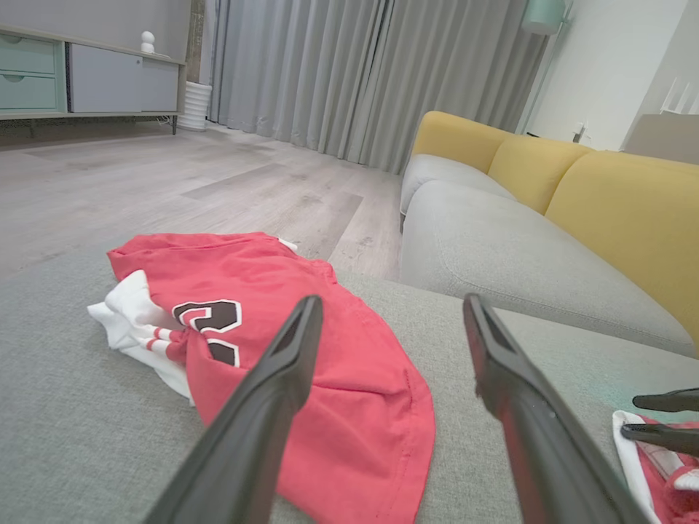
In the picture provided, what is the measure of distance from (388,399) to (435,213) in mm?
843

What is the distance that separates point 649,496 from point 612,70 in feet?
7.841

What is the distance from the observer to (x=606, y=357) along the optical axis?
0.369m

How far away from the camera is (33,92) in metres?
1.643

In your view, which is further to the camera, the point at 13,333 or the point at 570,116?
the point at 570,116

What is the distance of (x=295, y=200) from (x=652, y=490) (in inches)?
74.03

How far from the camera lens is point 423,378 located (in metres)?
0.257

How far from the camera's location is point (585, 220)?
1204 mm

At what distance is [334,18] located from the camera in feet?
10.593

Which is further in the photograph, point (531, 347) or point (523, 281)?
point (523, 281)

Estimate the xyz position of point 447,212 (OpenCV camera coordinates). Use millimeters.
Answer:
(279, -142, 999)

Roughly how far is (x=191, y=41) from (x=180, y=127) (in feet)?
2.066

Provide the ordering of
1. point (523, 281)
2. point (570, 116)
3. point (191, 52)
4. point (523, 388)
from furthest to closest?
point (191, 52), point (570, 116), point (523, 281), point (523, 388)

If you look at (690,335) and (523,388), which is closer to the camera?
(523,388)

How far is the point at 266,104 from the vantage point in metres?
3.565

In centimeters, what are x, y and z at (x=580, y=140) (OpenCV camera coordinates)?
(137.1, -73.1, 199.1)

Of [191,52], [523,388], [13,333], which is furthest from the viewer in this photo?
[191,52]

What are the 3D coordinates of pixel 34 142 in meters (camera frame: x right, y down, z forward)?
(-1.498, -0.571, 1.829)

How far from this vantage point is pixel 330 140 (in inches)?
141.26

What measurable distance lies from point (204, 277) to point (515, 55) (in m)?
3.718

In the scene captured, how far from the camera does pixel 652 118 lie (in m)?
1.427

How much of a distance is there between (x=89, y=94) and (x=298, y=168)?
4.005 feet

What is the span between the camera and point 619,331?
585 millimetres
